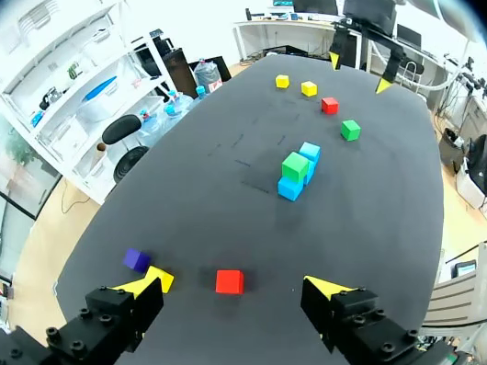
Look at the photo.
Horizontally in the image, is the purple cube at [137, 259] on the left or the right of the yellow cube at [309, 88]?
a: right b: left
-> b
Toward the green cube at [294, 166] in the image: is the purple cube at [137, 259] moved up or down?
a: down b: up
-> b
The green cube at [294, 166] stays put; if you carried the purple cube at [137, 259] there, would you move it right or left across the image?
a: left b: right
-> b
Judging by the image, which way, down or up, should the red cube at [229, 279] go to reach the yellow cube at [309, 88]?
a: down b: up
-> b
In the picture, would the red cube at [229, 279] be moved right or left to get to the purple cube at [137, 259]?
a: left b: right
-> a
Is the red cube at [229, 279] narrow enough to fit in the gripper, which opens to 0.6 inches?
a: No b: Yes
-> a
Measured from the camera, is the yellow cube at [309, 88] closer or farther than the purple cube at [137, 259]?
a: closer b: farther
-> b
